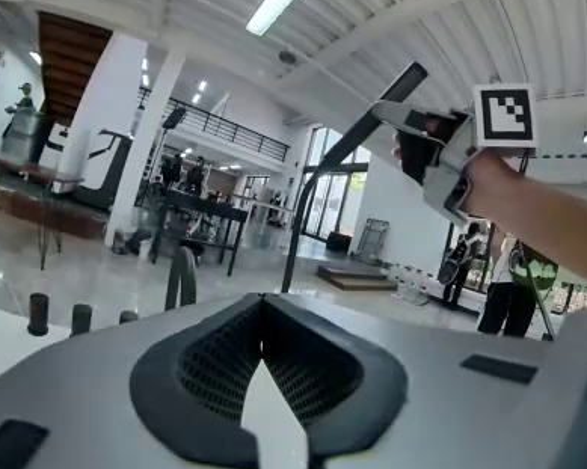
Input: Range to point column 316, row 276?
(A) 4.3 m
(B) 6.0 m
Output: A
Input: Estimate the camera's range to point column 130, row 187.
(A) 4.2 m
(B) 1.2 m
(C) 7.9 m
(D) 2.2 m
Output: D
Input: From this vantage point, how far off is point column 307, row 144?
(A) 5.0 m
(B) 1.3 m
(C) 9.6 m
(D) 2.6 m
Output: A
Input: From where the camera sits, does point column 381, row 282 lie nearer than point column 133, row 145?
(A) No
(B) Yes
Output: A
